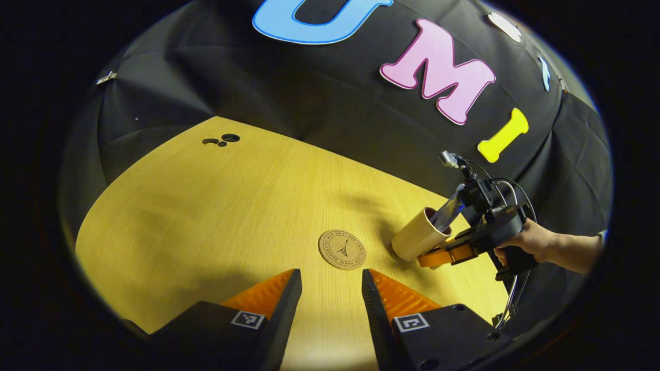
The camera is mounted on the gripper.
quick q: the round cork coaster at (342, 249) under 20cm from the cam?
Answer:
no
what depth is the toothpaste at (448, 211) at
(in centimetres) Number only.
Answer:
27.7
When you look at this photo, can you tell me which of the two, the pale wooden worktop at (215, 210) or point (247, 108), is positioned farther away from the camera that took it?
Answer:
point (247, 108)
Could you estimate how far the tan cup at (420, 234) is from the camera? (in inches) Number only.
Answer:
11.3
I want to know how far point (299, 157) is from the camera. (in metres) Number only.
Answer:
0.519
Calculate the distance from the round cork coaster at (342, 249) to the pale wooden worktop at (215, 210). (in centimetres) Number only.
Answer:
21.8
